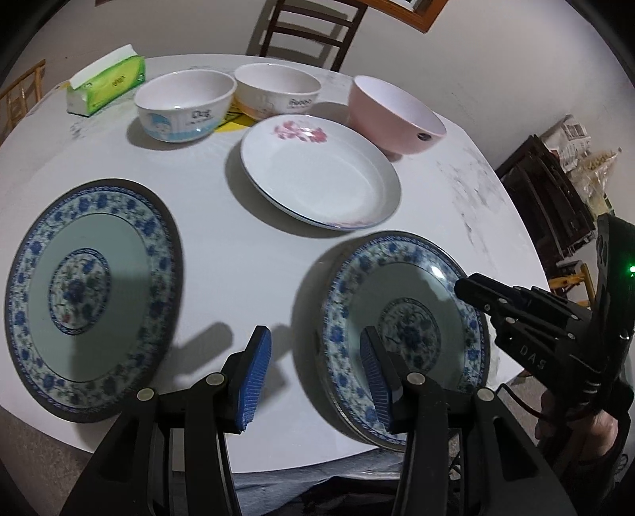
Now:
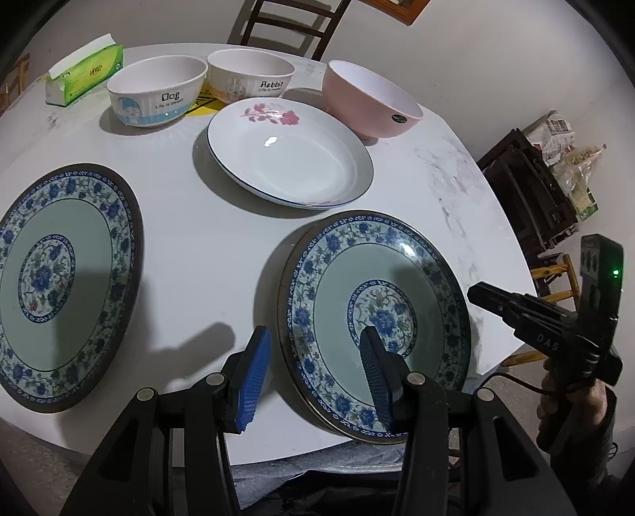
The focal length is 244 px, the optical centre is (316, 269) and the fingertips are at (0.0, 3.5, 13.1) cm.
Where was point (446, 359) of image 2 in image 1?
[466, 372]
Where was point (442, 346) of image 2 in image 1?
[463, 360]
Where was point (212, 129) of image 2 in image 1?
[246, 148]
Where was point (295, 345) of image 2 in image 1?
[330, 361]
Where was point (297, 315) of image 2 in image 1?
[332, 332]
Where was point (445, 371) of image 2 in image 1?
[465, 384]
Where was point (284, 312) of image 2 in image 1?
[320, 330]
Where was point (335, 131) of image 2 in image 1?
[362, 148]
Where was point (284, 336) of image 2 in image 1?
[320, 353]
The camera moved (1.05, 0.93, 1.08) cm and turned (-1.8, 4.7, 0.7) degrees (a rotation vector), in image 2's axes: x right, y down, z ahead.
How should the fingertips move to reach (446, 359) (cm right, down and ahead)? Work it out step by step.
In image 1: (466, 372)
Lens distortion: too large to triangulate
Depth by eye ≈ 19.7 cm
Right of the camera ≈ 12.4 cm
Down from the camera ≈ 8.5 cm
From the fingertips = (right, down, depth) - fingertips = (12.4, 8.5, 19.7) - (0.0, 3.5, 13.1) = (12.4, 5.0, 6.6) cm
Between the fingers? no
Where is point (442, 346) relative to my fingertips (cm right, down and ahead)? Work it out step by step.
In image 1: (463, 360)
Lens distortion: too large to triangulate
Depth by eye ≈ 20.5 cm
Right of the camera ≈ 12.1 cm
Down from the camera ≈ 7.4 cm
From the fingertips = (right, down, depth) - fingertips = (12.1, 7.4, 20.5) - (0.0, 3.5, 13.1) = (12.1, 3.9, 7.4) cm
Between the fingers? no
